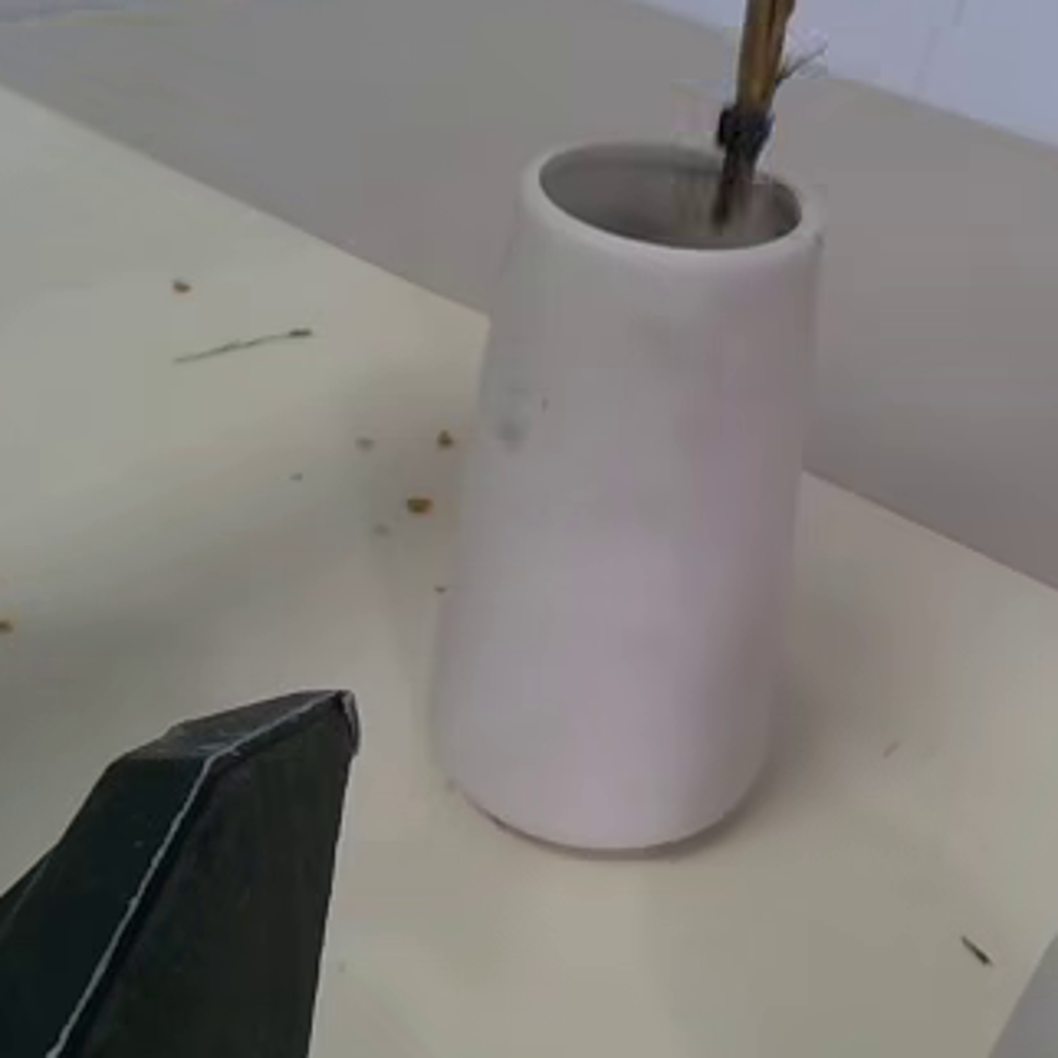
<question>Tell me how long the white vase is, end to end.</question>
<answer>5.9 inches or so.</answer>
<question>Determine whether the white vase is narrower than 2 inches.</question>
<answer>no</answer>
<question>From the camera, how far is the white vase?</question>
<answer>Roughly 10.2 inches from the viewpoint.</answer>
